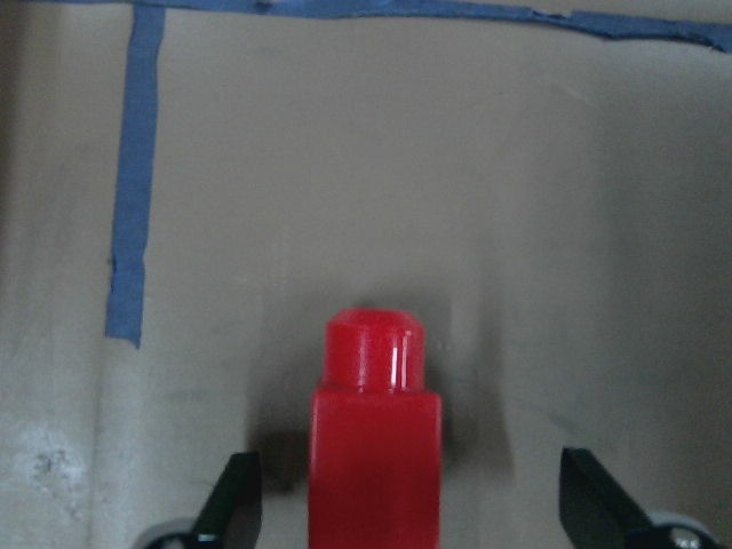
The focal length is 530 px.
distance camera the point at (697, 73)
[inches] Around 7 in.
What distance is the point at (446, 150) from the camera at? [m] Around 0.17 m.
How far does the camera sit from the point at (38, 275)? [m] Around 0.16 m.
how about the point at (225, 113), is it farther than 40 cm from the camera No.
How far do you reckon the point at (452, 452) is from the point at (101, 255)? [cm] Around 12 cm.
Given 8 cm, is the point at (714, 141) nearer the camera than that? No.
